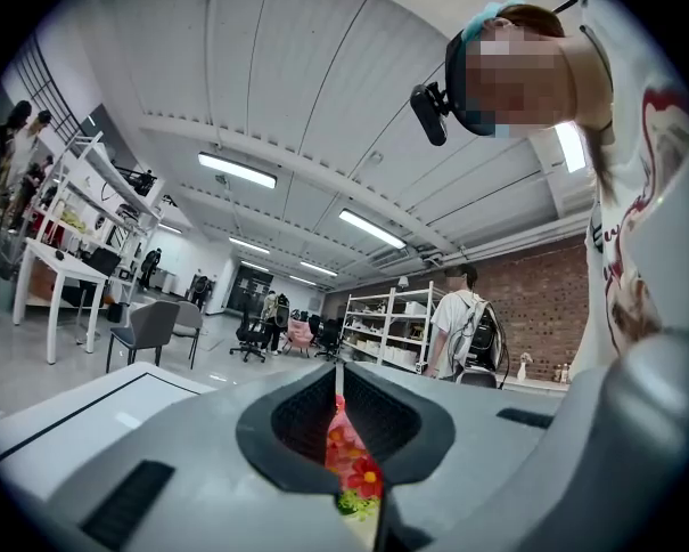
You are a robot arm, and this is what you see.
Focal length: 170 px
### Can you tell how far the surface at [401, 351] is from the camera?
282.8 cm

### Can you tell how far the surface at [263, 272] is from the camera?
506.9 cm

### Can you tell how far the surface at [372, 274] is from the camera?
525.4 cm

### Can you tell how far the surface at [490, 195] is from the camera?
176.0 cm

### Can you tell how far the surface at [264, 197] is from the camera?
303.3 cm

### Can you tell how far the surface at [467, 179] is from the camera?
170.5 cm

